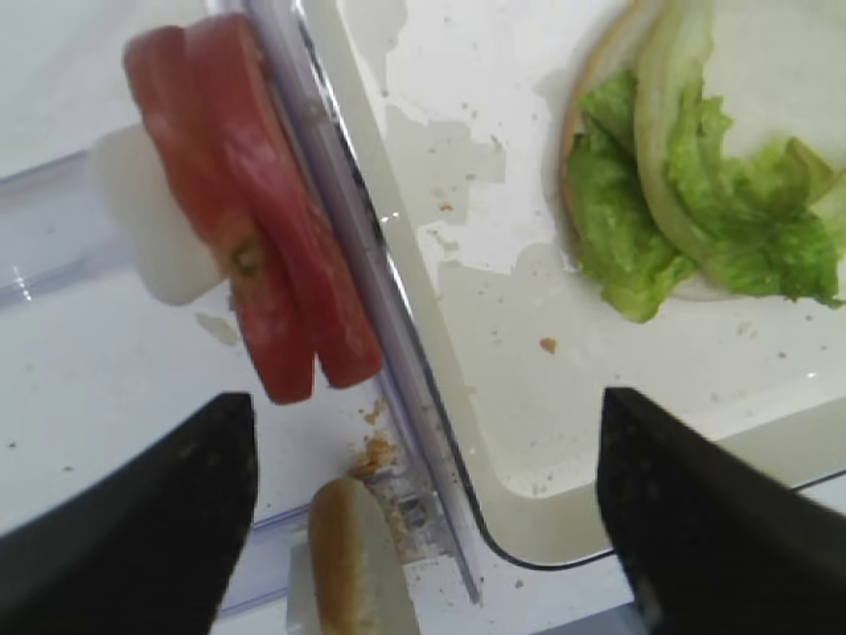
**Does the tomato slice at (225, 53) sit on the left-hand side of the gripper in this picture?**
yep

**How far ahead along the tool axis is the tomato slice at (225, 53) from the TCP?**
1.4 in

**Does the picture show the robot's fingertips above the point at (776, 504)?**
yep

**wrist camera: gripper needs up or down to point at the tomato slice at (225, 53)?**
up

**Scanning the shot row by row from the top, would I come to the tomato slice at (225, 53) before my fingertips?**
yep

